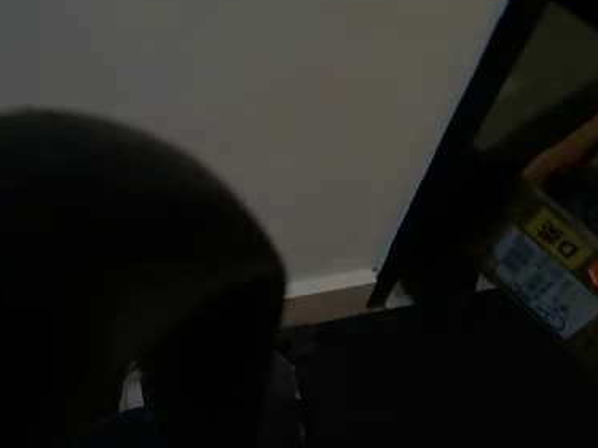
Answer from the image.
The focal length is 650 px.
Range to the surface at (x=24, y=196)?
6.7 centimeters
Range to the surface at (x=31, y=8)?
37.0 centimeters
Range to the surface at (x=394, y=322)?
80.8 centimeters
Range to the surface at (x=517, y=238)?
78.3 centimeters
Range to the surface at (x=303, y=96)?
49.5 centimeters
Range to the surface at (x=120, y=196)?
7.3 centimeters
